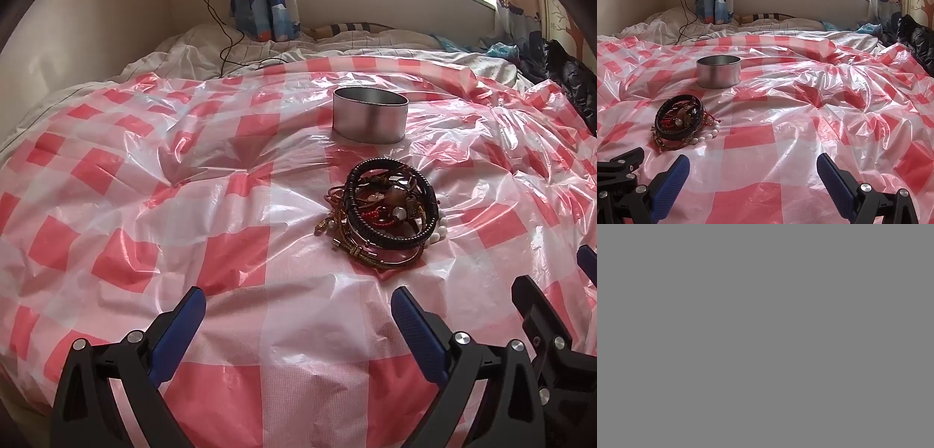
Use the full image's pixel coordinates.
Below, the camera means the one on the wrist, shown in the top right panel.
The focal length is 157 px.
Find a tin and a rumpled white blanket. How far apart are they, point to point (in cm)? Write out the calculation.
Tin: at (719, 71), depth: about 29.1 cm
Rumpled white blanket: at (727, 31), depth: about 79.7 cm
Gap in the image plane: about 39.3 cm
Depth gap = 79.7 - 29.1 = 50.6 cm
Total distance = sqrt(gap in the image plane^2 + depth gap^2) = sqrt(39.3^2 + 50.6^2) = 64.1 cm
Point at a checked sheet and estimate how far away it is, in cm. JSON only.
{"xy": [803, 120], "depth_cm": 20.4}
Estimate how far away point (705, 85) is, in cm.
30.9
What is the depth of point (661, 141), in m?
0.185
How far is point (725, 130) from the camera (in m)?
0.212
